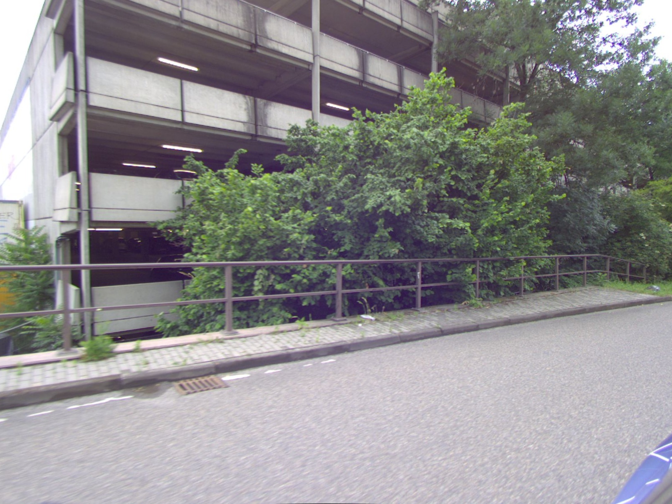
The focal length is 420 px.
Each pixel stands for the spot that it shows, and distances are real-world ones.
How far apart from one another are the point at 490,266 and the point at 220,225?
6.27 metres

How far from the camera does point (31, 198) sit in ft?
56.9

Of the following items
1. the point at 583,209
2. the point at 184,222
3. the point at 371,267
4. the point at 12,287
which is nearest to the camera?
the point at 371,267

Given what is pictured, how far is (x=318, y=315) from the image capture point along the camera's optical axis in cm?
945

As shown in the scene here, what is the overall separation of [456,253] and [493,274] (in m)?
1.50

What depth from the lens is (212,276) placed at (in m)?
7.28

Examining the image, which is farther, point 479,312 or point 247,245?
point 479,312

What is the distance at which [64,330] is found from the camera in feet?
34.6

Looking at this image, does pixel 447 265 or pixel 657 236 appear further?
pixel 657 236

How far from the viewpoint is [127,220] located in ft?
37.2

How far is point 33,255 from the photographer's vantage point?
13.4m

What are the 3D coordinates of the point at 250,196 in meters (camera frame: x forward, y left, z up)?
(8.27, 1.70, 1.07)

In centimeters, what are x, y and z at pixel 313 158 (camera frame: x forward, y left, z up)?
(1250, 67, 271)

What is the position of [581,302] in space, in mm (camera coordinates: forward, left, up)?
(10359, -6042, -1186)

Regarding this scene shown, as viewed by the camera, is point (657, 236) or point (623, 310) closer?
point (623, 310)

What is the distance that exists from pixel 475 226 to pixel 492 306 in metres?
1.93

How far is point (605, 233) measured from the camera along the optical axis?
1683 cm

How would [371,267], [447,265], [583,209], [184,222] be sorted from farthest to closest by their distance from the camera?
1. [583,209]
2. [184,222]
3. [447,265]
4. [371,267]

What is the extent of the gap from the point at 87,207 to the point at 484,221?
384 inches

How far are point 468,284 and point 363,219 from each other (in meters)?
2.92

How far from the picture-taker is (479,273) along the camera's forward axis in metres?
9.59

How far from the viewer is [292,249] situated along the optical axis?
7.36 m

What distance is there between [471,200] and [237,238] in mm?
6355
